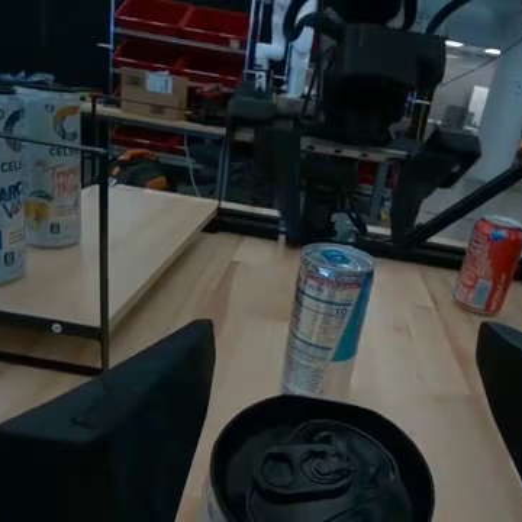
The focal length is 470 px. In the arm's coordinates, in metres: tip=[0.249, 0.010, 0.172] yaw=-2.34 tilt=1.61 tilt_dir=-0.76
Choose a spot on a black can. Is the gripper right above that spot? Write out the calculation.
Black can: at (319, 467)
Spot straight below the gripper: (334, 454)
Gap right in the image: about -0.004 m
Gap up in the image: about -0.005 m
Image right, in the arm's axes = (cos(yaw), sin(yaw)) = (cos(-2.34), sin(-2.34)) = (-0.696, -0.718)
Image up, in the arm's axes = (-sin(yaw), cos(yaw)) = (0.718, -0.696)
Move = gap right * image right + gap up * image up = -0.004 * (-0.696, -0.718) + (-0.005) * (0.718, -0.696) = (-0.001, 0.006) m
New position = tip + move = (0.249, 0.010) + (-0.001, 0.006) = (0.248, 0.016) m
Distance to move = sqrt((-0.001)^2 + 0.006^2) = 0.006 m
Lined up (within 0.02 m)? 0.006 < 0.02, so yes
